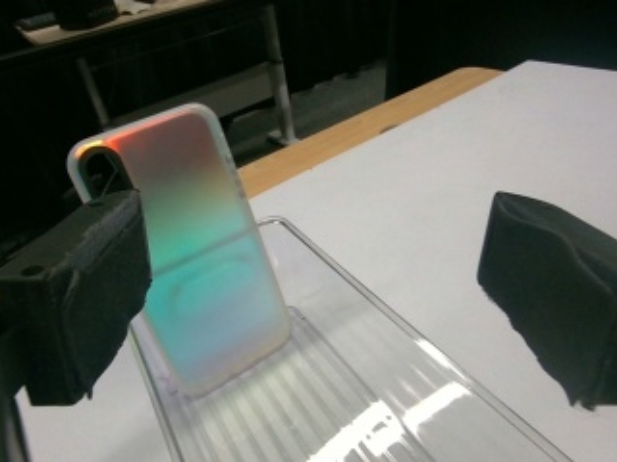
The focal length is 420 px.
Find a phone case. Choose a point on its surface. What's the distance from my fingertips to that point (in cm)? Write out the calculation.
Where the fingertips would meet: pixel (324, 238), depth ≈ 11.2 cm
Phone case: pixel (201, 255), depth ≈ 22.1 cm
Ahead = object depth - fingertip depth = 22.1 - 11.2 = 10.9 cm
Right of the fingertips ≈ -5.5 cm
Down from the fingertips ≈ 1.1 cm
Total distance = √(ahead² + right² + down²) = √(10.9² + (-5.5)² + 1.1²) = 12.3 cm
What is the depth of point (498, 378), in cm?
22.4
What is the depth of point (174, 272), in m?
0.217
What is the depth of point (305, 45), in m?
2.374
